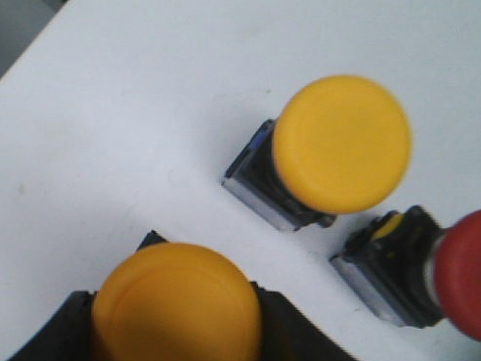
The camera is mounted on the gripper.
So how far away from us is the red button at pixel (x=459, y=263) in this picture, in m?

The depth is 0.132 m.

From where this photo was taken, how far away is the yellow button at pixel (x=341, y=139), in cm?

Around 13.0 cm.

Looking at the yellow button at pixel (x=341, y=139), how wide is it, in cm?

About 3.8 cm, judging by the image.

